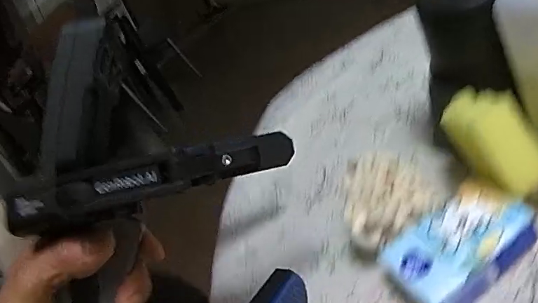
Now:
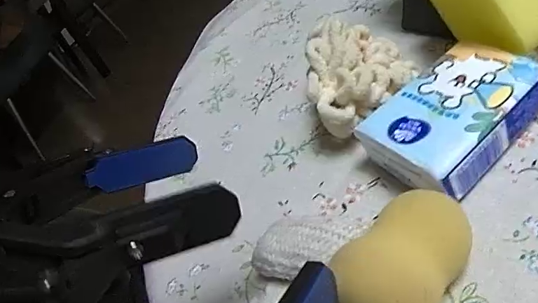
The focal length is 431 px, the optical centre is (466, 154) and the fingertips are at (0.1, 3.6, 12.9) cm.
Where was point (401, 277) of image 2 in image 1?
out of view
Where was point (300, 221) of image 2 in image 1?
out of view
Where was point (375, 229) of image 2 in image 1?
out of view
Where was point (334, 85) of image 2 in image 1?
[365, 213]
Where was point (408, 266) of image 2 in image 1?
out of view
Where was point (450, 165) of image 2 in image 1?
[443, 299]
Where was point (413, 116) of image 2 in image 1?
[419, 256]
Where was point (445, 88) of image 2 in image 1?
[448, 230]
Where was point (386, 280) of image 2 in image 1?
out of view
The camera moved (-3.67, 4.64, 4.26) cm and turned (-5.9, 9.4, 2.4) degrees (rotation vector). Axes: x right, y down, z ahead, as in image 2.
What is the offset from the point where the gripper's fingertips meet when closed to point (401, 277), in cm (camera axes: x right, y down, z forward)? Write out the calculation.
Same point in image 1: out of view, so can't triangulate
Estimated depth ≈ 12.3 cm
Right of the camera = (x - centre x) * depth / focal length = (401 - 466) * 12.3 / 431 = -1.9 cm
Down from the camera = (y - centre y) * depth / focal length = (277 - 154) * 12.3 / 431 = 3.5 cm
Offset = (right, down, depth) - fingertips = (-1.9, 3.5, 12.3) - (0.1, 3.6, 12.9) = (-2.0, -0.1, -0.6) cm
Is that point where the fingertips would close? maybe
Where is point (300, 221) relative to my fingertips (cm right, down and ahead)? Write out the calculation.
Same point in image 1: out of view, so can't triangulate
Estimated depth ≈ 16.2 cm
Right of the camera ≈ -6.6 cm
Down from the camera ≈ 2.7 cm
Offset = (right, down, depth) - fingertips = (-6.6, 2.7, 16.2) - (0.1, 3.6, 12.9) = (-6.7, -0.9, 3.3) cm
Is that point where the fingertips would close? no
